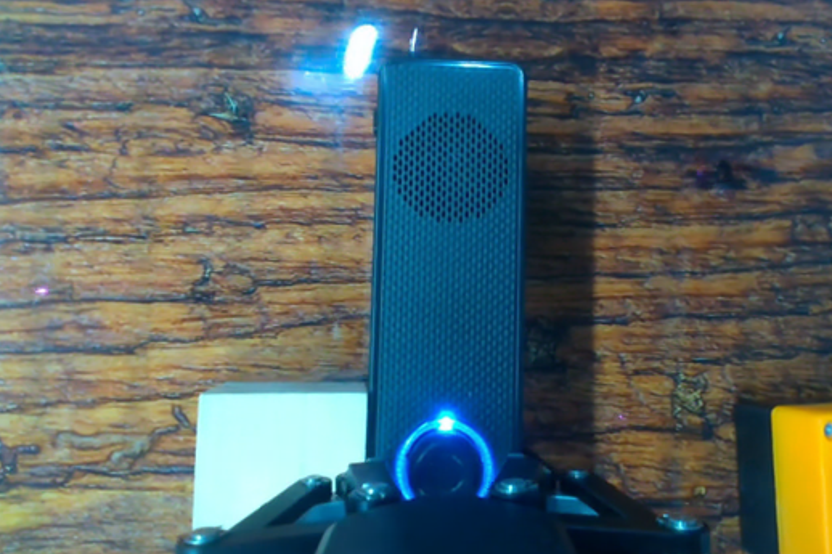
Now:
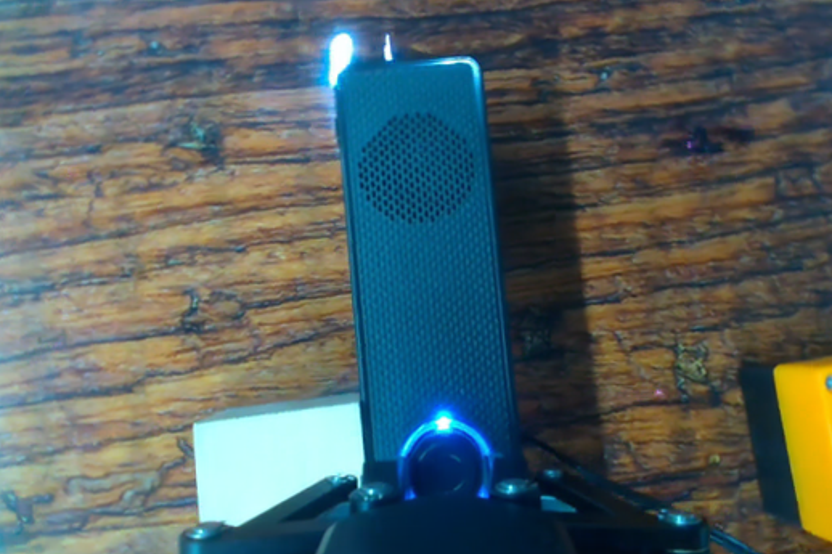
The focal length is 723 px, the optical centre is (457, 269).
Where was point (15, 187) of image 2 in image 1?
[39, 134]
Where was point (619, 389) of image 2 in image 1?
[616, 410]
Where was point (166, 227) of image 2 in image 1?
[187, 194]
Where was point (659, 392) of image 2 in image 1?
[655, 418]
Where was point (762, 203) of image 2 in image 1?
[776, 244]
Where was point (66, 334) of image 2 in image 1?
[73, 288]
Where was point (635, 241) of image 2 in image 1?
[649, 266]
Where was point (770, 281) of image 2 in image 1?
[775, 322]
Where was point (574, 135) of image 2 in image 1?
[601, 154]
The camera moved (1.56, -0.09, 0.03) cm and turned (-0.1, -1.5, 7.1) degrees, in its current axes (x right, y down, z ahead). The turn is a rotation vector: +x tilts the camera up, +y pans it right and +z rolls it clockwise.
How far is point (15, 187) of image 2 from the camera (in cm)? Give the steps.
Match in image 1: (39, 134)
Lens distortion: small
With the camera's turn undone = (39, 134) rotated by (0.1, 1.5, -7.1) degrees = (50, 185)
Shift in x = 50 - 15 = 35 px
Pixels from centre = 50 - 457 = -407 px
Depth = (focal length × move right - pixels from centre × move ahead) / shift = (723 × 1.56 - (-407) × 0.03) / 35 = (1127.88 - (-12.21)) / 35 = 1140.09 / 35 = 32.6 cm
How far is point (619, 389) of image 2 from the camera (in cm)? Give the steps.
Match in image 1: (616, 410)
Lens distortion: small
With the camera's turn undone = (616, 410) rotated by (0.1, 1.5, -7.1) degrees = (652, 388)
Shift in x = 652 - 619 = 33 px
Pixels from centre = 652 - 457 = 195 px
Depth = (focal length × move right - pixels from centre × move ahead) / shift = (723 × 1.56 - 195 × 0.03) / 33 = (1127.88 - 5.85) / 33 = 1122.03 / 33 = 34.0 cm
